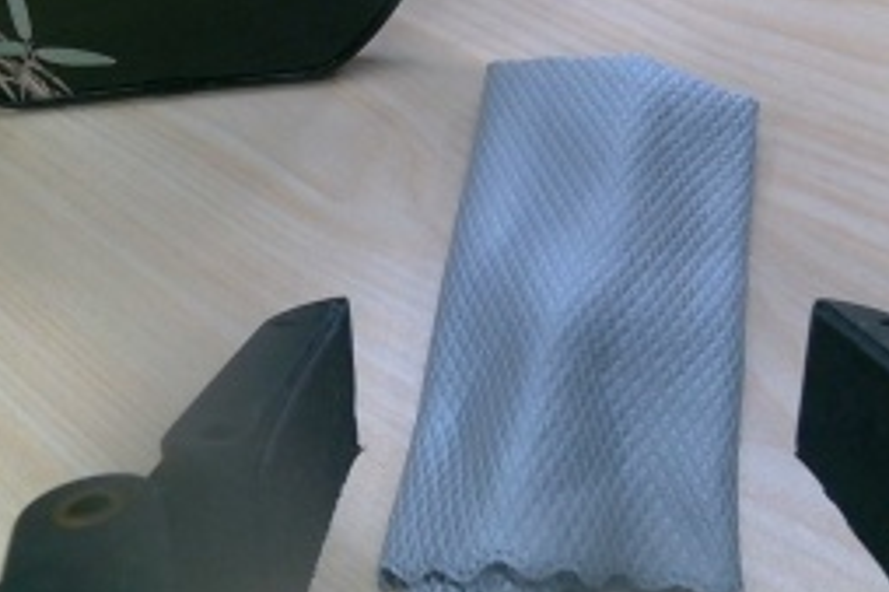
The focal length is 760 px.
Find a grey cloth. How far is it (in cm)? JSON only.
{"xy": [596, 345], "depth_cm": 16.0}
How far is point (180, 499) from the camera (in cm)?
6.8
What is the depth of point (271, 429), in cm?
7.3
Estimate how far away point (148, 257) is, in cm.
19.9
